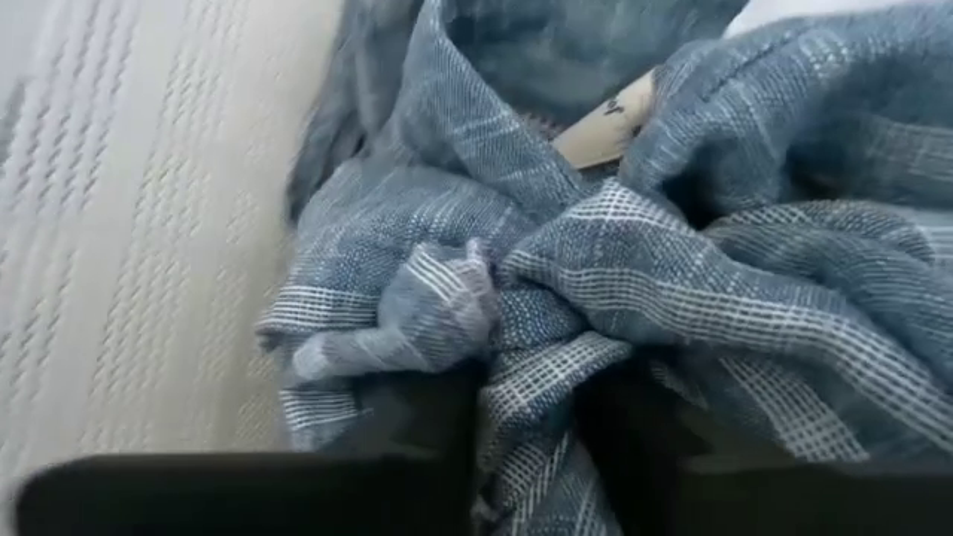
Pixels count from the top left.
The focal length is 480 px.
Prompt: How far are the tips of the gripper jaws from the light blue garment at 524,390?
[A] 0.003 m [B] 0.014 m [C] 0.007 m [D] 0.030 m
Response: [D] 0.030 m

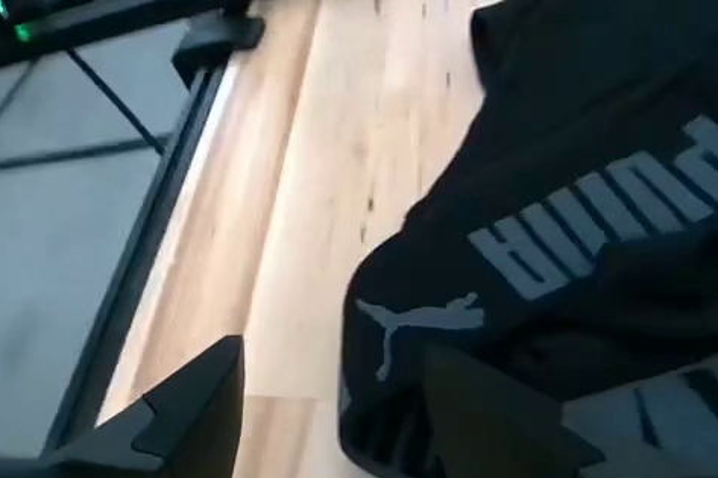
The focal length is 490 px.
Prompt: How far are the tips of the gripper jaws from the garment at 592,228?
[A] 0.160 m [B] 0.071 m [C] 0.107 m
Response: [B] 0.071 m

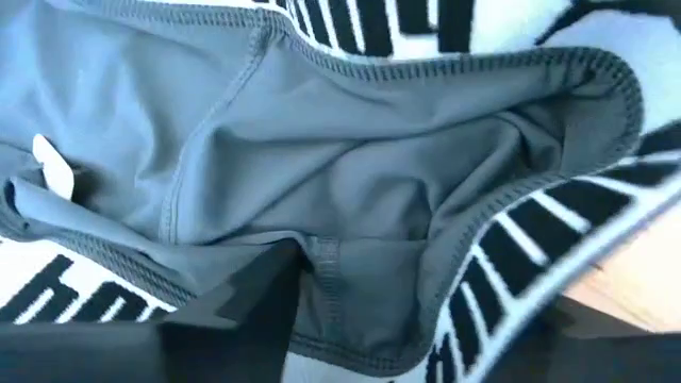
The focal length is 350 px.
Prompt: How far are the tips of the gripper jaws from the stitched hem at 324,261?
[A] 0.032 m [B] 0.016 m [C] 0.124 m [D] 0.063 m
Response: [B] 0.016 m

